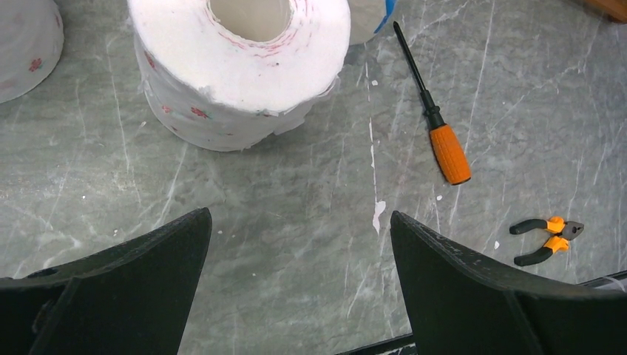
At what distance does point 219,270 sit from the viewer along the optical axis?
0.249 meters

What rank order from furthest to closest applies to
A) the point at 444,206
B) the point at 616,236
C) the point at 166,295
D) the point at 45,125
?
the point at 616,236 > the point at 444,206 > the point at 45,125 > the point at 166,295

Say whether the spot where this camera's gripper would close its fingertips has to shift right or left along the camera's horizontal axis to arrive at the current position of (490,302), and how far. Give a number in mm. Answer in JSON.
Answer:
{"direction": "right", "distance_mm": 44}

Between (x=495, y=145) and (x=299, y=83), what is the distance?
33.1cm

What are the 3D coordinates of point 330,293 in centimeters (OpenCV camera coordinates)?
(1.6, 10.3, 28.6)

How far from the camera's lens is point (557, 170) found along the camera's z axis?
0.448m

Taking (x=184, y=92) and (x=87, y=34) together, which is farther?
(x=87, y=34)

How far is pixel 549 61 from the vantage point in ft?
1.518

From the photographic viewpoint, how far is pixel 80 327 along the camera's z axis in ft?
0.215

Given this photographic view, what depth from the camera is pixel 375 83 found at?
0.326m

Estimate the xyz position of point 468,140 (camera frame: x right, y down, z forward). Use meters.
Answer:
(0.185, -0.047, 0.377)

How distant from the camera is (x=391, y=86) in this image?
13.17 inches

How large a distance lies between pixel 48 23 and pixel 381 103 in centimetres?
26.9

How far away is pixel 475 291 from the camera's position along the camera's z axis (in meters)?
0.074

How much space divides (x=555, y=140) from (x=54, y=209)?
0.578m

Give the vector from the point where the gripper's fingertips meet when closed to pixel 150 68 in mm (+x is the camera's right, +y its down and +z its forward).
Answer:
(-72, -71, 4)

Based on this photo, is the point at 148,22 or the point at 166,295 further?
the point at 148,22

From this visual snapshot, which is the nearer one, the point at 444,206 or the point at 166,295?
the point at 166,295

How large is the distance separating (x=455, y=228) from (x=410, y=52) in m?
0.200

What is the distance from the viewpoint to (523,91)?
431mm

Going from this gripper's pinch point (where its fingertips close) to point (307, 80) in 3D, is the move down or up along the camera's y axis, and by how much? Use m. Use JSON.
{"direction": "up", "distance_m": 0.068}

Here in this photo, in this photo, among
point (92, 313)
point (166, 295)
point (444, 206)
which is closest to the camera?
point (92, 313)

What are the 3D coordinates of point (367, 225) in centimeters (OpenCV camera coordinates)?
(5.3, 4.5, 30.8)

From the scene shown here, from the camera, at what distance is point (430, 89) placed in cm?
35.8

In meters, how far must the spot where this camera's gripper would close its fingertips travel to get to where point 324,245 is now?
0.146

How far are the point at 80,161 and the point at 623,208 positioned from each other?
0.734 metres
